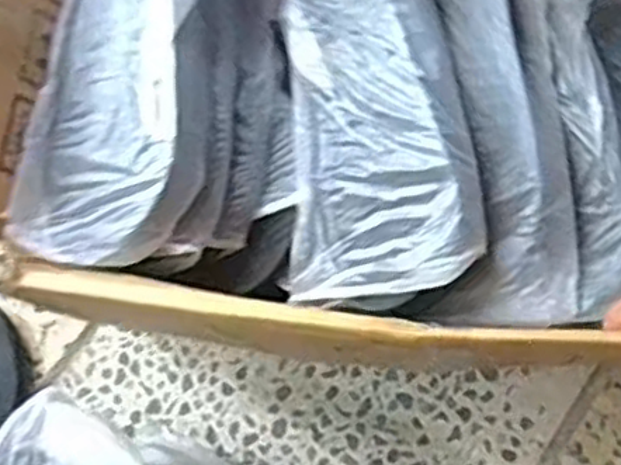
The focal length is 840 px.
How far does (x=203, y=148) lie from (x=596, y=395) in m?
0.410

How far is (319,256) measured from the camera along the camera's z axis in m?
0.643

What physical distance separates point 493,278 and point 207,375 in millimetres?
310

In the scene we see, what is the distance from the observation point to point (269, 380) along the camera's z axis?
806mm

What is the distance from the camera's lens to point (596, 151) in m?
0.637

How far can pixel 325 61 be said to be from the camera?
2.162ft

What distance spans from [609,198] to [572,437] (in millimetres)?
231

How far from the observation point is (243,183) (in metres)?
0.660

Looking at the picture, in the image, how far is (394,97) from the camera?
2.056 ft

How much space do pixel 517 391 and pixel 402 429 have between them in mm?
109

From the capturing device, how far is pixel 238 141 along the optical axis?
2.159 ft

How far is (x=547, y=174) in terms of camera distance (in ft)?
2.075

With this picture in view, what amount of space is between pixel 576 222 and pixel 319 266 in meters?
0.204

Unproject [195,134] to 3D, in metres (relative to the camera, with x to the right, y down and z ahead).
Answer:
(-0.079, -0.071, 0.616)

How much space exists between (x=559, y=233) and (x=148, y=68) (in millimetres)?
330

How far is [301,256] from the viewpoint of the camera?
2.126 feet

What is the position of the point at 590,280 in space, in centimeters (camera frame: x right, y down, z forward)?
(22.0, 3.9, 64.2)

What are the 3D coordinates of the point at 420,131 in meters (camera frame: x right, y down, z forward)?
(0.081, -0.075, 0.614)
